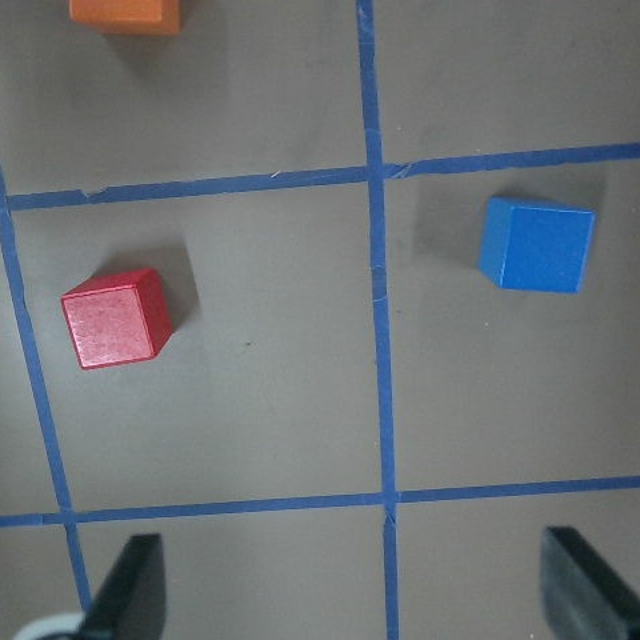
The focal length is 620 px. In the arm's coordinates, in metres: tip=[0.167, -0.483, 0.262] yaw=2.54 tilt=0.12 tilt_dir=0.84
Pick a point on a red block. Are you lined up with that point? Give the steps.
Red block: at (118, 319)
Where the gripper would land: (326, 314)
Error right in the image ≈ -0.127 m
Error up in the image ≈ 0.011 m
Image right, in the arm's axes = (cos(yaw), sin(yaw)) = (cos(2.54), sin(2.54)) = (-0.824, 0.566)
Image up, in the arm's axes = (-sin(yaw), cos(yaw)) = (-0.566, -0.824)
Move = error right × image right + error up × image up = -0.127 × (-0.824, 0.566) + 0.011 × (-0.566, -0.824) = (0.098, -0.081) m
New position = tip + move = (0.167, -0.483) + (0.098, -0.081) = (0.265, -0.564) m
Length of the move = √(0.098² + (-0.081)²) = 0.127 m
Lined up (within 0.02 m)? 0.127 ≥ 0.02, so no
